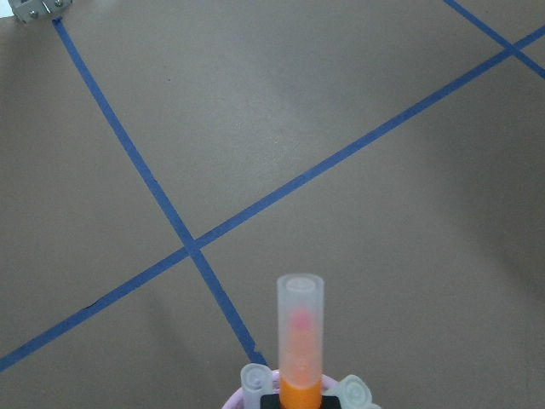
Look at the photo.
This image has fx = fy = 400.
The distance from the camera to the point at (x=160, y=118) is 0.417 meters.
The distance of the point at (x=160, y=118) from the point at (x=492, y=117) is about 0.337 meters.
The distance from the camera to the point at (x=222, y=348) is 0.316 meters.
